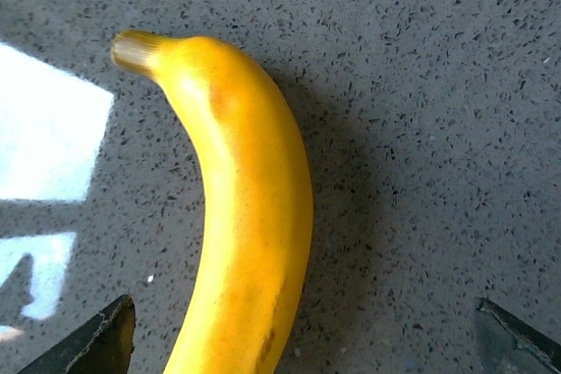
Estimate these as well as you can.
Please tell me if, in the camera image, the end effector must shift up or down to be aimed at the banana. Tell me briefly. -> Direction: up.
The gripper needs to line up with the banana; what side-to-side move does that take? Answer in a sentence. -> I'd say 1.9 centimetres left.
What is the projected distance from the fingertips to the banana along the approach direction? Tell me briefly. -> Approximately 5.2 centimetres.
